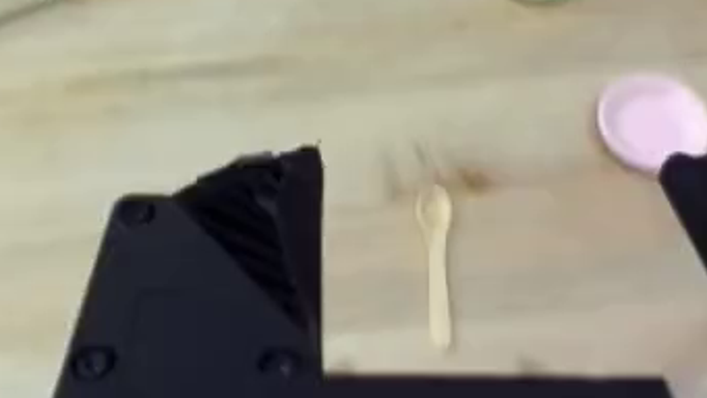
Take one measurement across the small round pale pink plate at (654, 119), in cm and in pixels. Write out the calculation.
Real size ≈ 7.8 cm
Opposite edges: (605, 139), (700, 99)
Size in pixels = √((700 − 605)² + (139 − 99)²) = 103 px
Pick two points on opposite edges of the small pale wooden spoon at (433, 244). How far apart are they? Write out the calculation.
Real size ≈ 10.9 cm
Opposite edges: (433, 185), (433, 343)
Size in pixels = 343 − 185 = 158 px
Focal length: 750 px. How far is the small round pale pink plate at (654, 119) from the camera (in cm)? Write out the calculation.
Depth = focal length × real size / size in pixels = 750 × 7.8 / 103 = 56.8 cm
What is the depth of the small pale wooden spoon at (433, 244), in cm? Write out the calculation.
Depth = focal length × real size / size in pixels = 750 × 10.9 / 158 = 51.7 cm
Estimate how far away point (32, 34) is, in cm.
62.7
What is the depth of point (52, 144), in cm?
57.3
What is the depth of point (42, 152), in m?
0.570
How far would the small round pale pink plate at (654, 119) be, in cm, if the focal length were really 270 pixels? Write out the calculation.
Depth = focal length × real size / size in pixels = 270 × 7.8 / 103 = 20.4 cm
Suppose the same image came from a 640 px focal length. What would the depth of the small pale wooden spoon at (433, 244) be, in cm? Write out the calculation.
Depth = focal length × real size / size in pixels = 640 × 10.9 / 158 = 44.2 cm
